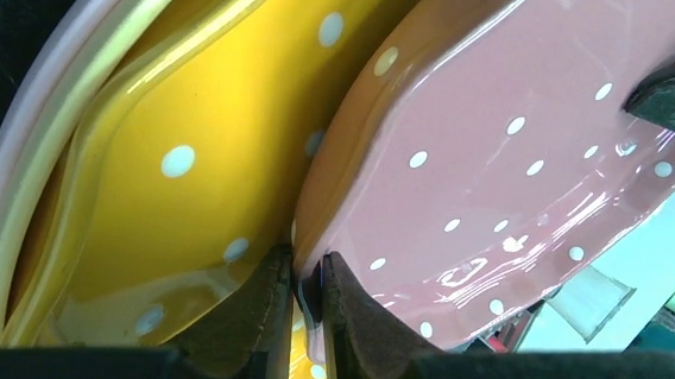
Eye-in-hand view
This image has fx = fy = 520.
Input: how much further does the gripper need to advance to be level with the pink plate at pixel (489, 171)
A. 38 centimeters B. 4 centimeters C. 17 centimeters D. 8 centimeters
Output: B.
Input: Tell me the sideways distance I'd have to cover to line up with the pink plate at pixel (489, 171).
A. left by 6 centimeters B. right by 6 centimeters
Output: B.
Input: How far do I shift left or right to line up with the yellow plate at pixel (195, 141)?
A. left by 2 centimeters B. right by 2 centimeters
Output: A.
